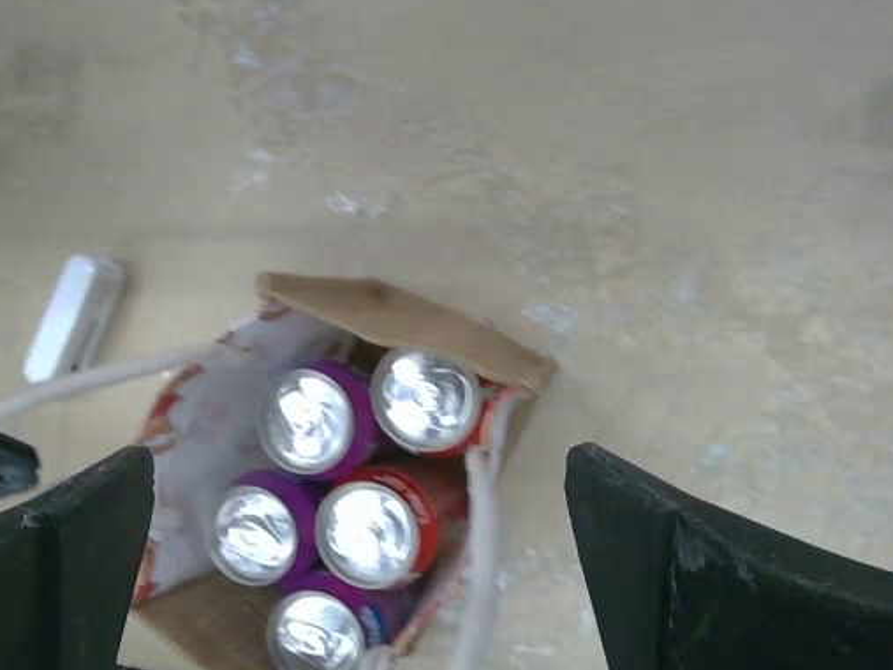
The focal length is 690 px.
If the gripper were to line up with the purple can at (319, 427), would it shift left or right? left
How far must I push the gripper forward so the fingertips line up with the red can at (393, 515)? 3.3 inches
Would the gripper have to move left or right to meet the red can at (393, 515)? right
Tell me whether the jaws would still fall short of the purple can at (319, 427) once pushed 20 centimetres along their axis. no
